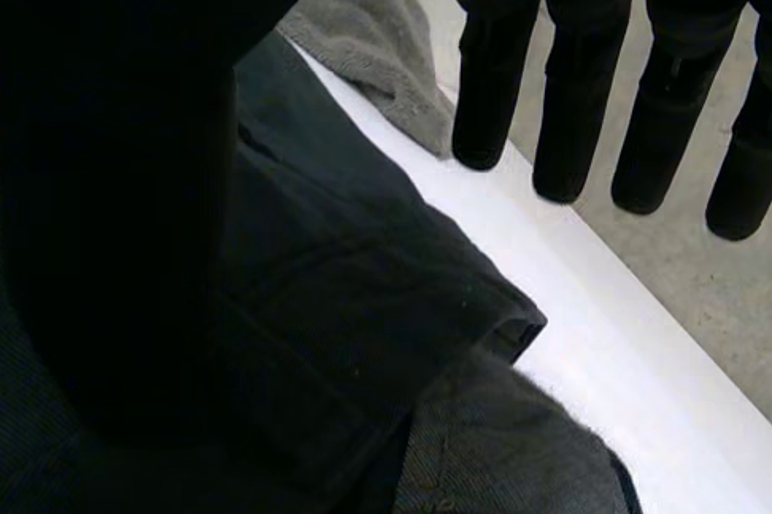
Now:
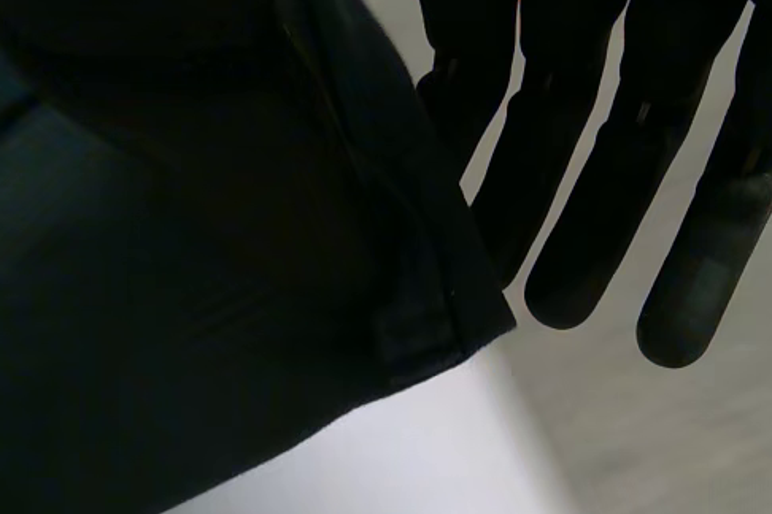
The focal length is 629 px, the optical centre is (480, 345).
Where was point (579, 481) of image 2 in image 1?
out of view
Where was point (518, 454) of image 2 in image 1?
out of view
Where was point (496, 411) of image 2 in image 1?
out of view
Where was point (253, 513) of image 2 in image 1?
out of view
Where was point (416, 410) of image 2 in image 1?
out of view
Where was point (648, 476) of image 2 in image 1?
out of view
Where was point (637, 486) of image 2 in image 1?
out of view
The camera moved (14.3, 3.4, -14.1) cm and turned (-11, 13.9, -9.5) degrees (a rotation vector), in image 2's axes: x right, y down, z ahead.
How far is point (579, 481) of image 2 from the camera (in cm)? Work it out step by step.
Match in image 1: out of view, so can't triangulate
Estimated depth ≈ 63.3 cm
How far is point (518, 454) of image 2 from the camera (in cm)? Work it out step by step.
Match in image 1: out of view, so can't triangulate
Estimated depth ≈ 64.9 cm
